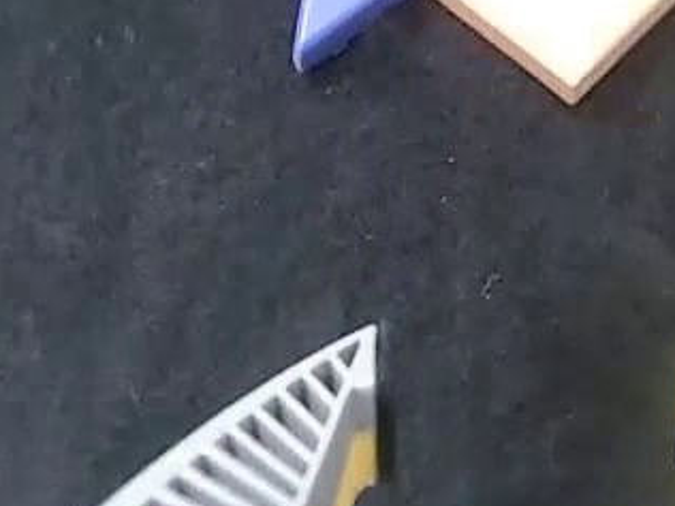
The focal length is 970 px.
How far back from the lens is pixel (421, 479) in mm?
roughly 155 mm
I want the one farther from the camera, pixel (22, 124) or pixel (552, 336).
pixel (22, 124)
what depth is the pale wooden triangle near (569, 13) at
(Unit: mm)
roughly 161 mm
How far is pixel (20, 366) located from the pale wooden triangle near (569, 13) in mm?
roughly 111 mm
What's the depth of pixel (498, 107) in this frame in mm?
roughly 167 mm
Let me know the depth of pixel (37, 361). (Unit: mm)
roughly 174 mm
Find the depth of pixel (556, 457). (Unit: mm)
roughly 151 mm
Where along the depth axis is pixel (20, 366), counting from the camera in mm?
roughly 174 mm
